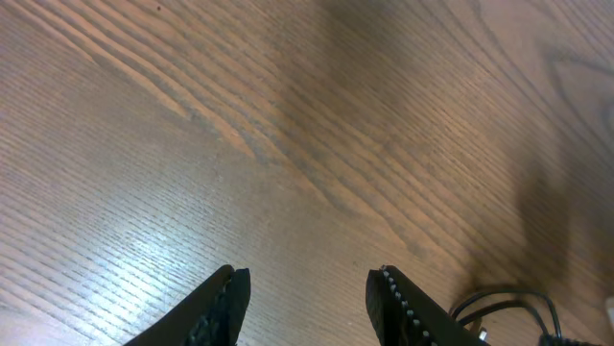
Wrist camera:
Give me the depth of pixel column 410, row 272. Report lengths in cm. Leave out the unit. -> 29.1
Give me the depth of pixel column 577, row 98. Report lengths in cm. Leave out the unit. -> 33.1
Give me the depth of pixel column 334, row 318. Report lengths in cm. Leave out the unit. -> 27.6
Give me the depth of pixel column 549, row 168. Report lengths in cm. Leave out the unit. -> 32.5
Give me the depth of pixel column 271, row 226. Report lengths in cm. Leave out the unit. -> 26.2
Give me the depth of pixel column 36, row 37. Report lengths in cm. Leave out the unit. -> 22.2
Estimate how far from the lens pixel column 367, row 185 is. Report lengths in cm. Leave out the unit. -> 28.0
